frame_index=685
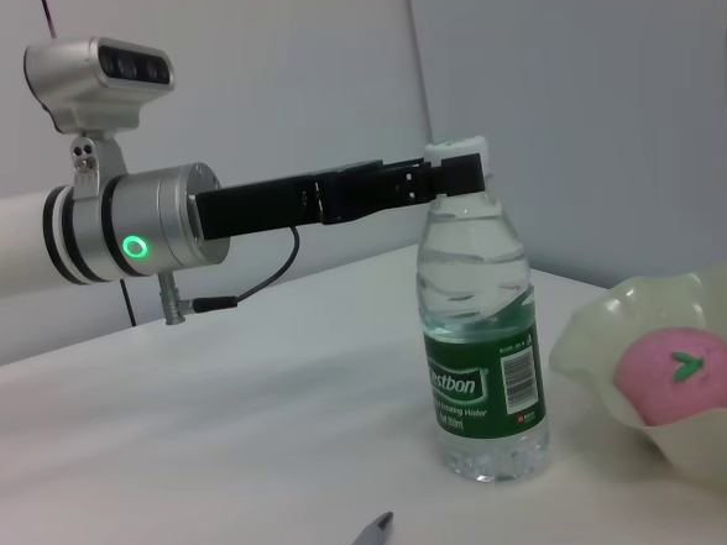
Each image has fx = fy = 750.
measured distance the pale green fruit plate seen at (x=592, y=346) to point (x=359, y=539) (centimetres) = 17
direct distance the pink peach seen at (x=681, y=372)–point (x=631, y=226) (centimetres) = 27
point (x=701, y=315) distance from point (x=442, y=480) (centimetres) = 20
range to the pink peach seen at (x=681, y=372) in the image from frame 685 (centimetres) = 37
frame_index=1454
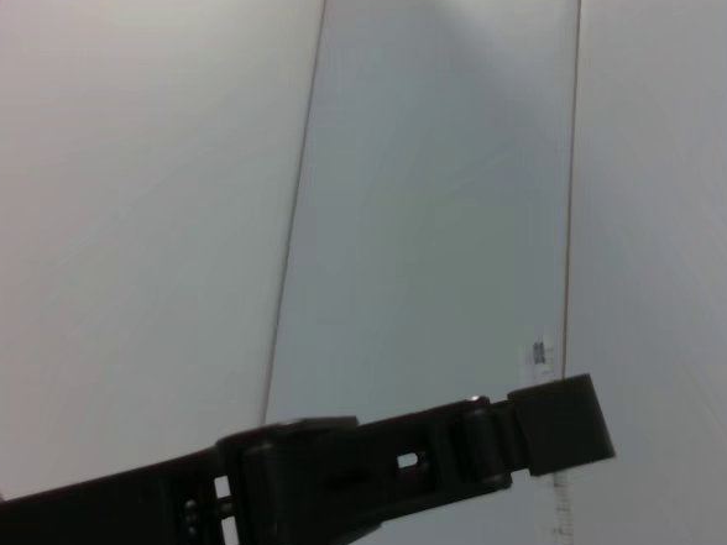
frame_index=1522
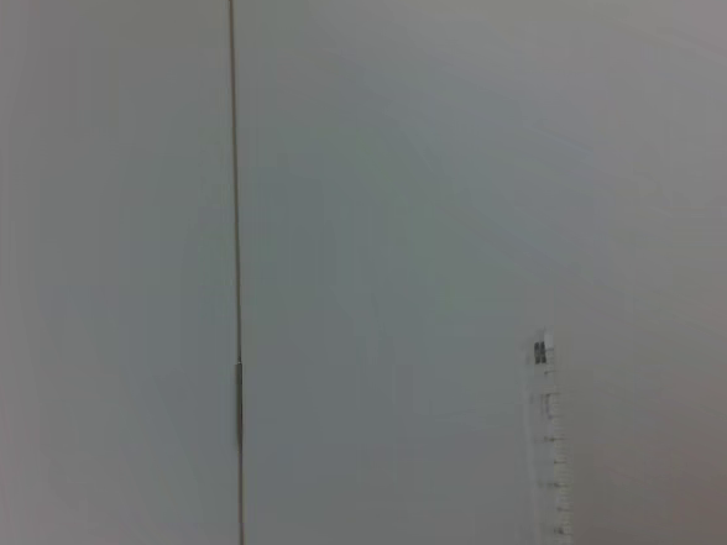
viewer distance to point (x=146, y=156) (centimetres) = 48
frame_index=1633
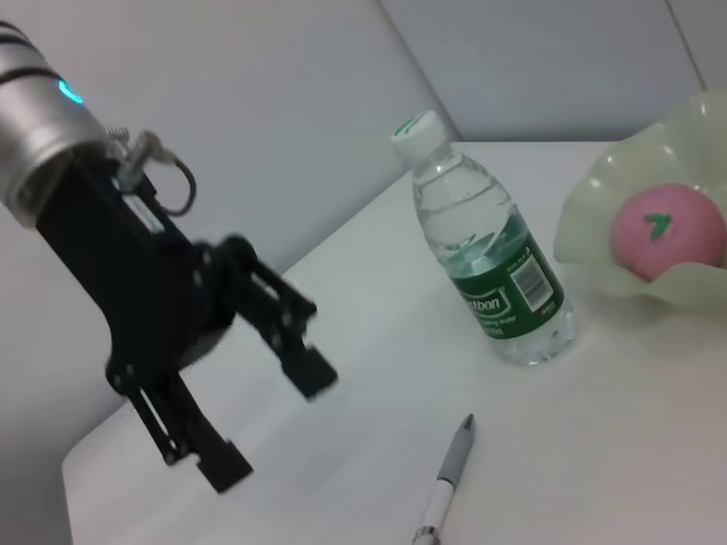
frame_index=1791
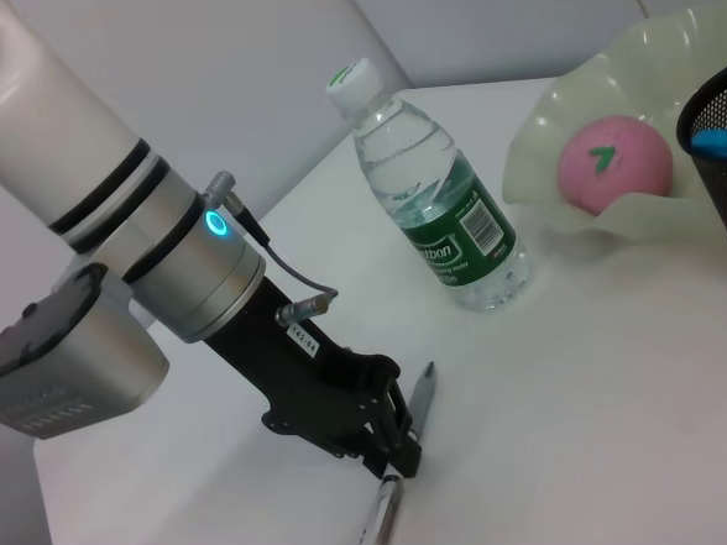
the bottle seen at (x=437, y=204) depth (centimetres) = 45
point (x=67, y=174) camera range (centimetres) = 31
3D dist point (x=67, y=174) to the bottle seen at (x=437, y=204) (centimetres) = 22
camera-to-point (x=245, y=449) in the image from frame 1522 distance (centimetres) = 44
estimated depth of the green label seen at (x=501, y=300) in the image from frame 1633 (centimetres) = 47
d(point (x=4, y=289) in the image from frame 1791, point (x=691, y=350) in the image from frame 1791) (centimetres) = 69
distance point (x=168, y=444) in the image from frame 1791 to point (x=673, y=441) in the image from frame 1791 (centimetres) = 42
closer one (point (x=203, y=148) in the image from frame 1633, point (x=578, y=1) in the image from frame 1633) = point (x=578, y=1) in the image from frame 1633
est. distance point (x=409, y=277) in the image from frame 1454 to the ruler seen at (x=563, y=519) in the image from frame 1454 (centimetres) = 28
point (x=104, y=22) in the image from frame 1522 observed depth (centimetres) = 50
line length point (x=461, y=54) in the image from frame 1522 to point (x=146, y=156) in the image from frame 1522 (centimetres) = 22
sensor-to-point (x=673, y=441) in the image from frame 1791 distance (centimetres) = 34
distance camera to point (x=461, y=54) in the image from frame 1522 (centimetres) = 37
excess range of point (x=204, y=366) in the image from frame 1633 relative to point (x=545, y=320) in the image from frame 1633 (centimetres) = 34
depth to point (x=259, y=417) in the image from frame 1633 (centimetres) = 65
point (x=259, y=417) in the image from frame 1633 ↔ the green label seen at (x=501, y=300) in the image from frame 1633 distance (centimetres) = 28
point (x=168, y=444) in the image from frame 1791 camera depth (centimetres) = 63
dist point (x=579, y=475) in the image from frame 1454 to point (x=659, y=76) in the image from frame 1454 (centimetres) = 30
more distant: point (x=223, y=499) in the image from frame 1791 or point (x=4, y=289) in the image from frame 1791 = point (x=4, y=289) in the image from frame 1791
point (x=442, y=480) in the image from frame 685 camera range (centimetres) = 41
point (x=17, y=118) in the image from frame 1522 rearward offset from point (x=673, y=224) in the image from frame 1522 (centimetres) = 24
